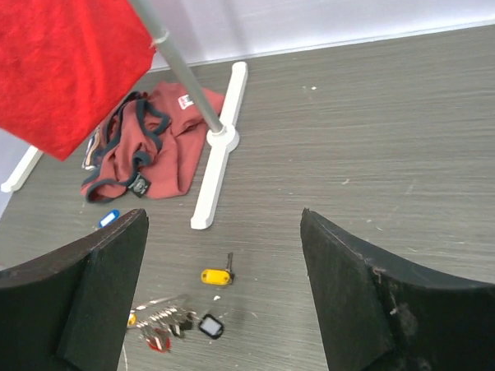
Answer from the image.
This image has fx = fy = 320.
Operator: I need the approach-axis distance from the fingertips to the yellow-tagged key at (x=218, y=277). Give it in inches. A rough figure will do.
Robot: 5 in
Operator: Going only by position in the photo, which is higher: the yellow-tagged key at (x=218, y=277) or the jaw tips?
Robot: the jaw tips
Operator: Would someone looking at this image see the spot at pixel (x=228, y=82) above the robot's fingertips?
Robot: yes
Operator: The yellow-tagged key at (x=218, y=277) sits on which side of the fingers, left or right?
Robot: left
